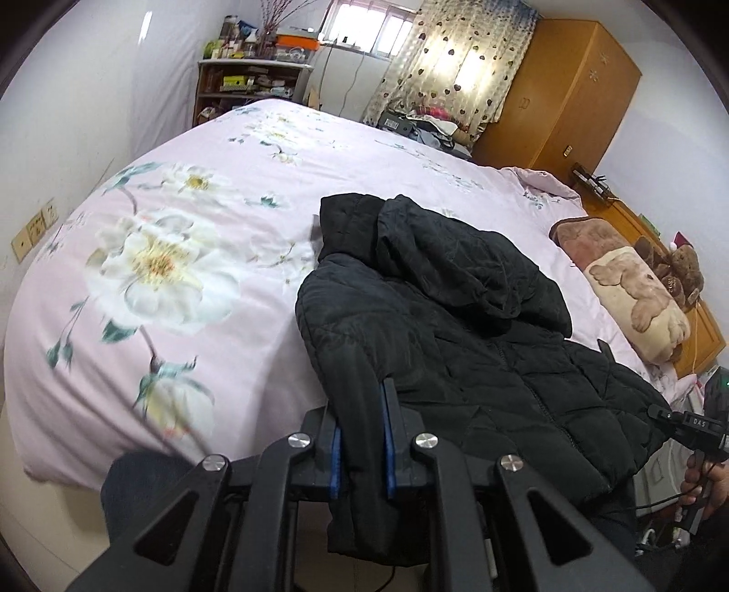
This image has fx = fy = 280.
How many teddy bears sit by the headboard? One teddy bear
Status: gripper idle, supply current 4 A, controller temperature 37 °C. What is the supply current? 4 A
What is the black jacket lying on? It is lying on a bed with a pale pink floral cover.
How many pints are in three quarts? There are six pints in three quarts.
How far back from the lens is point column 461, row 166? 1.153 meters.
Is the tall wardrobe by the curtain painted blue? No, the tall wardrobe is brown.
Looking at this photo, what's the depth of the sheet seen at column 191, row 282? 0.264 meters.
